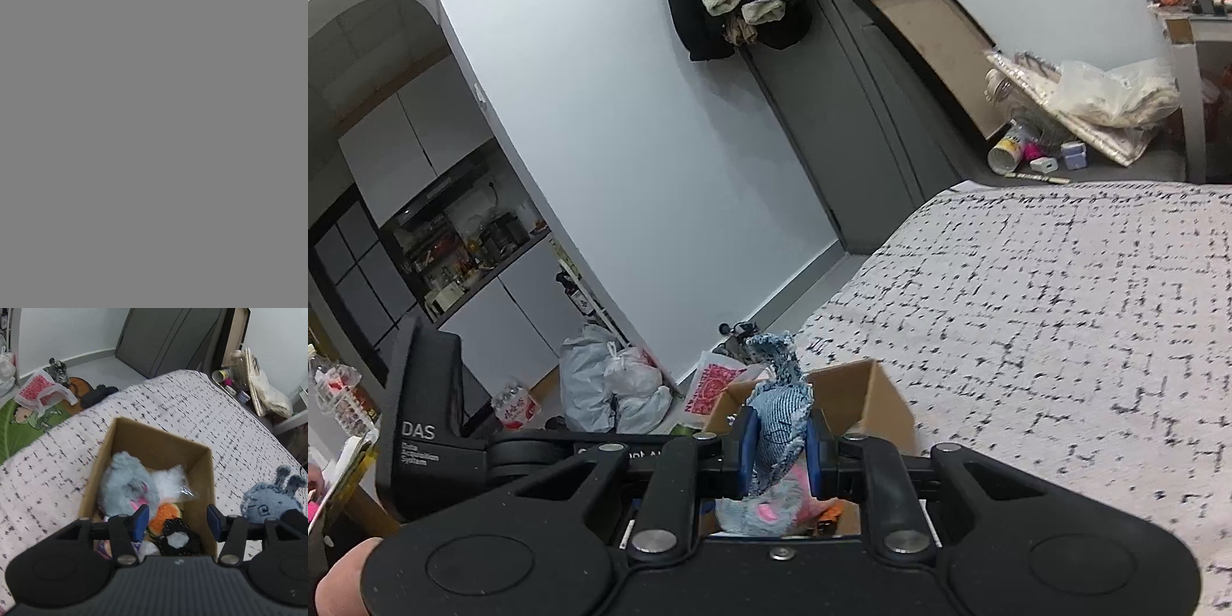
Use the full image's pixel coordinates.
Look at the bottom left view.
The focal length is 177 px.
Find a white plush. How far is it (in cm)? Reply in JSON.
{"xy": [168, 480], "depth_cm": 27.5}
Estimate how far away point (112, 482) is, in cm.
20.9
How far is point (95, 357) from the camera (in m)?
1.162
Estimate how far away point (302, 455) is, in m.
0.911
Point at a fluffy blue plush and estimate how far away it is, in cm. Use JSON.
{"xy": [128, 483], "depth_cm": 21.6}
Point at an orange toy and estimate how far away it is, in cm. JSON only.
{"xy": [163, 516], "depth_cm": 25.1}
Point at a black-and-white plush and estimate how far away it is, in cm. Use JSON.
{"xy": [178, 535], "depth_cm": 21.8}
